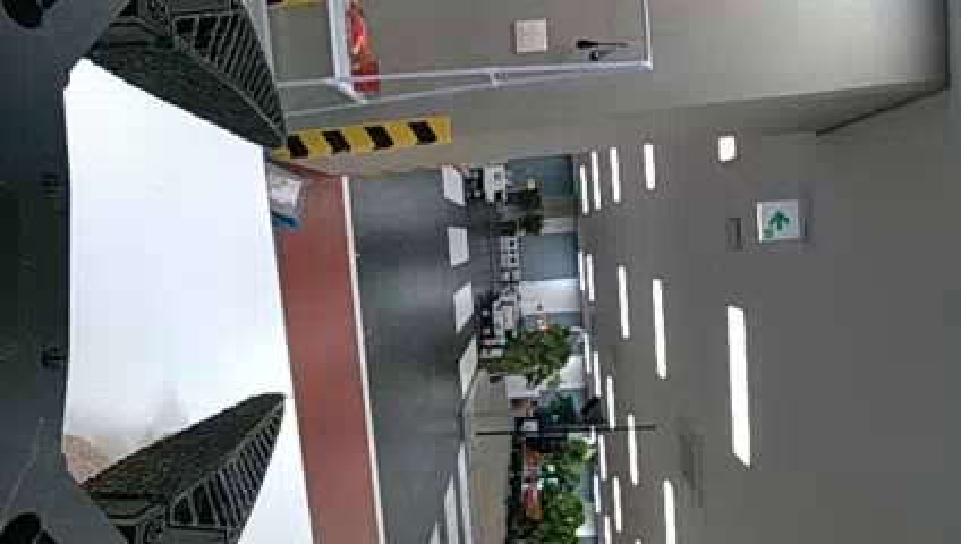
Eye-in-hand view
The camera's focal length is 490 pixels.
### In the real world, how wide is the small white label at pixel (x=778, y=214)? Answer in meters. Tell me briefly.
Looks like 0.24m.

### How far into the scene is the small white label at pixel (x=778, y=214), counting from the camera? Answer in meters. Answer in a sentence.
The camera is 2.80m from the small white label at pixel (x=778, y=214).

